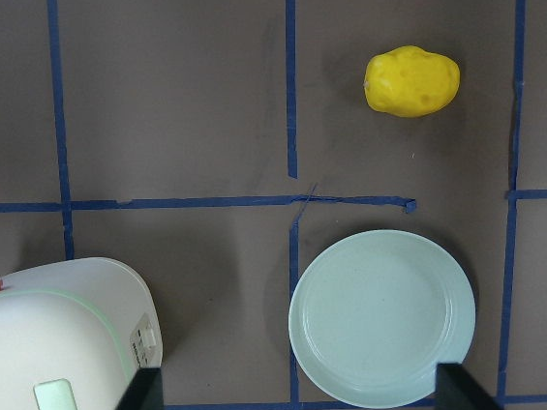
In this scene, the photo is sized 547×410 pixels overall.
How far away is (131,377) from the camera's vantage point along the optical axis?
35.1 cm

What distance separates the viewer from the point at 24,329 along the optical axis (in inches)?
12.29

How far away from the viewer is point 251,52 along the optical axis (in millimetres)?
468

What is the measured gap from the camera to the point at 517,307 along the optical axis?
0.509 metres

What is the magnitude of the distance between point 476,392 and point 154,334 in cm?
37.4

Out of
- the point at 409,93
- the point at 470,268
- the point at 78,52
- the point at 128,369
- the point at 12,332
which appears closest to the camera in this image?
the point at 12,332

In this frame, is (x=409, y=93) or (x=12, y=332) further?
(x=409, y=93)

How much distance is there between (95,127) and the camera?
0.472 meters

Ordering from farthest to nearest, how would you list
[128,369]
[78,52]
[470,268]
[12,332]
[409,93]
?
[470,268] → [78,52] → [409,93] → [128,369] → [12,332]

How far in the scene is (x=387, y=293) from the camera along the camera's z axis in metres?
0.496

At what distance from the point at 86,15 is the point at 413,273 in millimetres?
437

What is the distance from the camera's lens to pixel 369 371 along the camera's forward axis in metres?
0.504

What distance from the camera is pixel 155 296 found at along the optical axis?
1.629 ft

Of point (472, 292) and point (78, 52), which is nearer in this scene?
point (78, 52)

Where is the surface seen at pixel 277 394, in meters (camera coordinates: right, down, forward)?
(0.004, 0.218, 0.515)

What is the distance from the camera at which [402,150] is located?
0.484 meters

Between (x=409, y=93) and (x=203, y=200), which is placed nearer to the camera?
(x=409, y=93)

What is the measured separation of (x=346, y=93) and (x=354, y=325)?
0.826ft

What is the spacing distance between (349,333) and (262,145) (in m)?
0.227

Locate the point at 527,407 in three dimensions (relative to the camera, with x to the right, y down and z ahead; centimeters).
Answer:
(29.5, 23.6, 52.4)

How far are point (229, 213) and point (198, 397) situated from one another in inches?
8.59

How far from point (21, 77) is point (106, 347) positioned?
306 millimetres

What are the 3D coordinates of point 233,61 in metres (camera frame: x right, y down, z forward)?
(-0.041, -0.149, 0.468)
